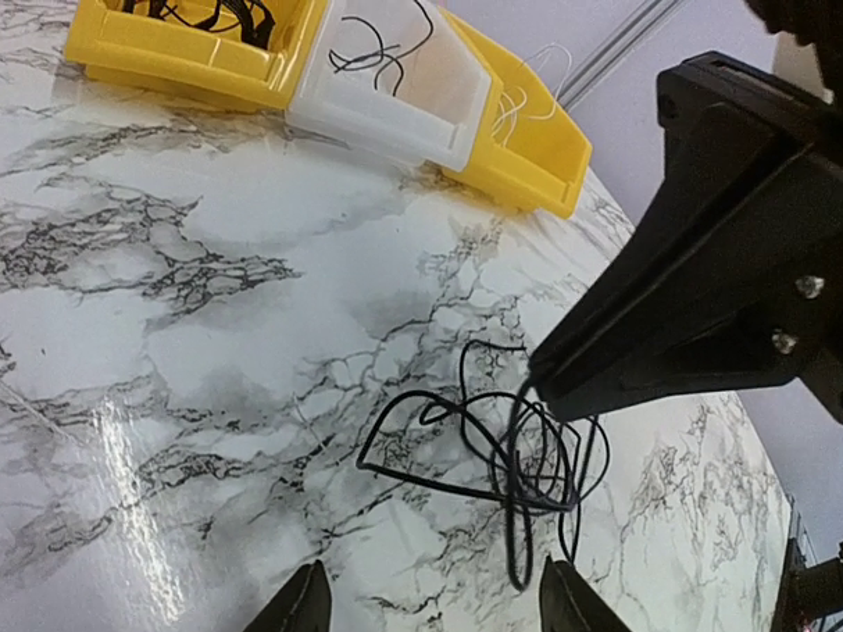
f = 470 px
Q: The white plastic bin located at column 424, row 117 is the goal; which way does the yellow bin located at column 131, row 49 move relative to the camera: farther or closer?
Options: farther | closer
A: farther
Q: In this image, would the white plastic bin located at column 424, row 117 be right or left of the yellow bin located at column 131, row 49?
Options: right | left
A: right
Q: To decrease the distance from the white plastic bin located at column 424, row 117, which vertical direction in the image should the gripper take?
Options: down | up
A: up
